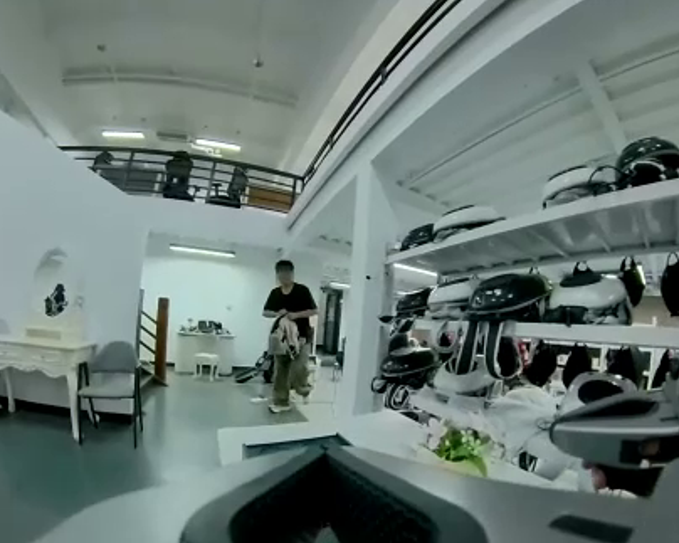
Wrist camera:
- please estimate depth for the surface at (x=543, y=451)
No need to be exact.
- ~0.6 m
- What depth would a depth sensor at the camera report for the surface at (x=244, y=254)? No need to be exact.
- ~5.0 m
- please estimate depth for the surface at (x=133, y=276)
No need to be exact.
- ~2.0 m
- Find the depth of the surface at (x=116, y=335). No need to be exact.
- ~1.8 m
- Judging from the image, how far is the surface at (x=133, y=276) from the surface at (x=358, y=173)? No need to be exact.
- ~2.2 m
